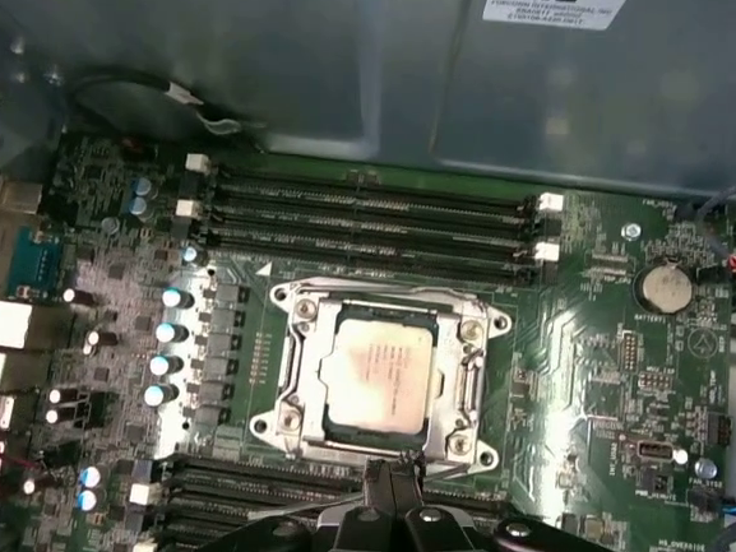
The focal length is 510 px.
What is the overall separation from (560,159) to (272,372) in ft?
0.484

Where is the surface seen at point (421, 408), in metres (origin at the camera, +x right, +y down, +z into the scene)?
(0.022, 0.053, 0.203)

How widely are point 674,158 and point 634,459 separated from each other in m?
0.120

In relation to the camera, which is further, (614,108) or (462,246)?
(462,246)

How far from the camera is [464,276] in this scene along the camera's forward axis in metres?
0.217

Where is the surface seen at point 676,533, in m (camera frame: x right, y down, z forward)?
(0.124, 0.104, 0.201)

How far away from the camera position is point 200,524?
0.203 meters

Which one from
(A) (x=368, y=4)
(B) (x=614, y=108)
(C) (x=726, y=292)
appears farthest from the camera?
(C) (x=726, y=292)

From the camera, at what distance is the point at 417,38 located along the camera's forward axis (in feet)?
0.456

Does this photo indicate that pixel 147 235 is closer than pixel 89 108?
No

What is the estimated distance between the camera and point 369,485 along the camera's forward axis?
0.132 metres

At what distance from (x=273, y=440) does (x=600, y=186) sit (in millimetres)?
178

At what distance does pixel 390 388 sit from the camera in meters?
0.204

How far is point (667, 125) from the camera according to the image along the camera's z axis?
16.5cm

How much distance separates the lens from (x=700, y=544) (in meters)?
0.200

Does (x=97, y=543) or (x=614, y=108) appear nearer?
(x=614, y=108)

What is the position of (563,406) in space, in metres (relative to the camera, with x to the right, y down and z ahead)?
(0.081, 0.054, 0.210)

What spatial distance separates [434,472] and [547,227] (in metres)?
0.110

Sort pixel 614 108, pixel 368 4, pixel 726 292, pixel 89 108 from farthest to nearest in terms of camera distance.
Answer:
pixel 726 292 → pixel 89 108 → pixel 614 108 → pixel 368 4

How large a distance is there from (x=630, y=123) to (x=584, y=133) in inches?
0.60

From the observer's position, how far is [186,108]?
7.88 inches

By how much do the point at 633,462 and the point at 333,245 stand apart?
154mm

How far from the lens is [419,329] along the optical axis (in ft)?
0.682
